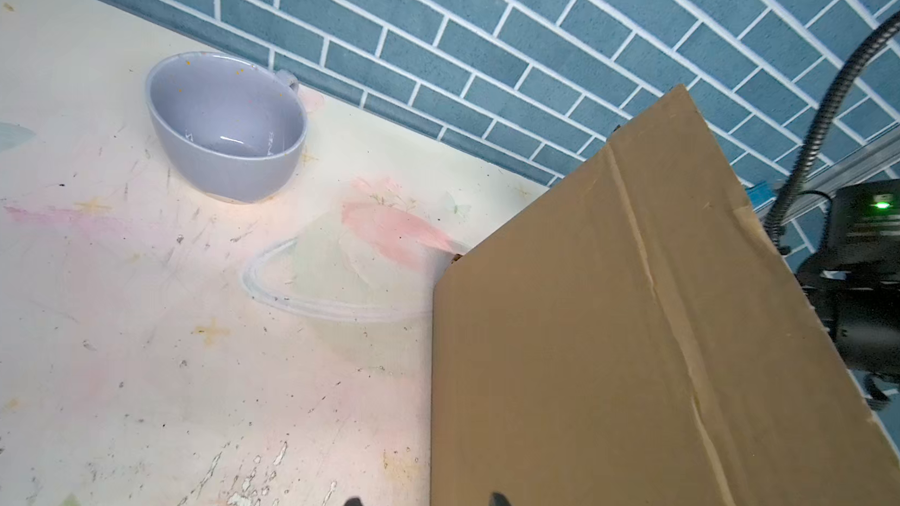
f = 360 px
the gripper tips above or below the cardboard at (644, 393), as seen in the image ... below
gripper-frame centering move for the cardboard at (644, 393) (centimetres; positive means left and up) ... (-10, -2)
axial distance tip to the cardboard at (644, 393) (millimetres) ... 62
